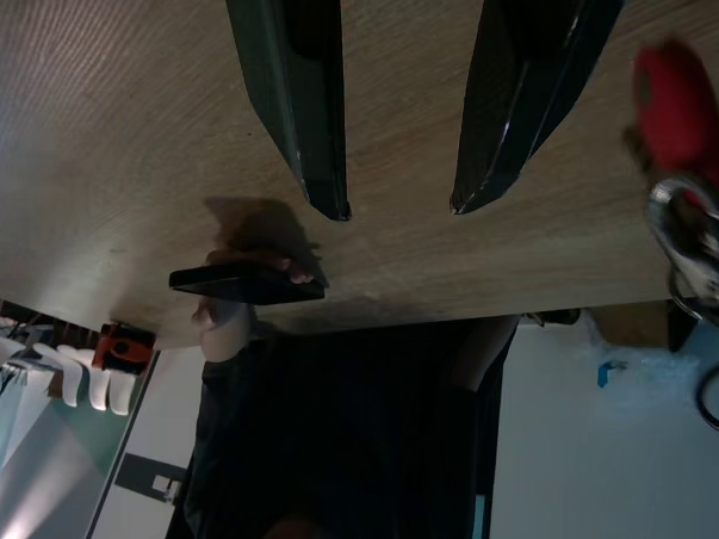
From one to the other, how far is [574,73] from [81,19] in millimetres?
243

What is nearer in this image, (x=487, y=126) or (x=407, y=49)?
(x=487, y=126)

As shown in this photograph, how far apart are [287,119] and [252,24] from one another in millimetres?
14

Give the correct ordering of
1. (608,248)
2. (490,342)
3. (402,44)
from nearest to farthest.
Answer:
(402,44)
(608,248)
(490,342)

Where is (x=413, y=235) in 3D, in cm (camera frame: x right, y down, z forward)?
(4.1, -2.7, 36.3)

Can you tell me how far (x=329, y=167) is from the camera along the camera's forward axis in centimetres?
8.3

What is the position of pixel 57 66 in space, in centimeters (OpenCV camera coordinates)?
(-16.5, -11.1, 25.6)

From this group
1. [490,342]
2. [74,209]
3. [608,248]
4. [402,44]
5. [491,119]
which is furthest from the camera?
[490,342]

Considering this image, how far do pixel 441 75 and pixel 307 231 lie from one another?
0.658ft

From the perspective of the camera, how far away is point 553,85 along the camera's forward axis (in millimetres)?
68

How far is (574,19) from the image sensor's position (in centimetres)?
6.2

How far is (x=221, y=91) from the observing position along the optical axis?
0.831 feet

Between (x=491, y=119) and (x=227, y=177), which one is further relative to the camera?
(x=227, y=177)

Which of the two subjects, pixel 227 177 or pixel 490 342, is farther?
pixel 490 342

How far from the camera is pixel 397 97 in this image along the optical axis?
0.234 m

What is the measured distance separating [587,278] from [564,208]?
101 millimetres

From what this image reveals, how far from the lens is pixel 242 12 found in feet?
0.209

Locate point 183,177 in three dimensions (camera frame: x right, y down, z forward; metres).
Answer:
(-0.128, -0.068, 0.343)

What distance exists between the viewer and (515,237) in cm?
33.4

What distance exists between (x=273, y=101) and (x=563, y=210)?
263 mm

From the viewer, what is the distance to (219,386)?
0.662 metres

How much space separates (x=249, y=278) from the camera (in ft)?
1.160

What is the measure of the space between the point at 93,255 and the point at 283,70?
560 millimetres
